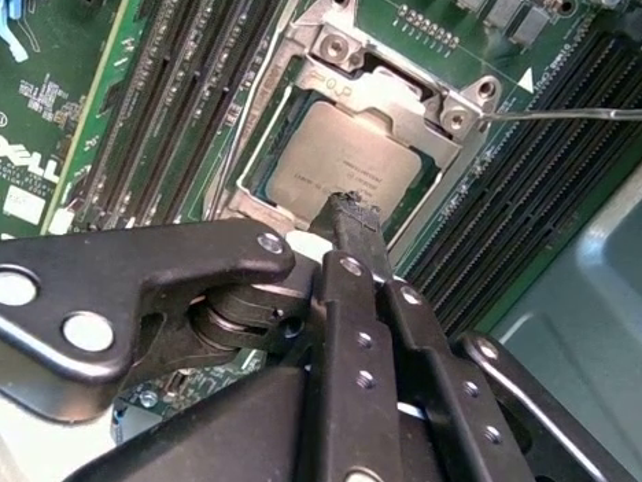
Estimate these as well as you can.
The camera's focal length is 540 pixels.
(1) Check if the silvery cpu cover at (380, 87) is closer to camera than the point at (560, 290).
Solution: Yep
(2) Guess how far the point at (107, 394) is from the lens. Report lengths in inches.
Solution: 2.6 in
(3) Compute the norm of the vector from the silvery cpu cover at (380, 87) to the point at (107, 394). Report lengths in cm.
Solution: 13.2 cm
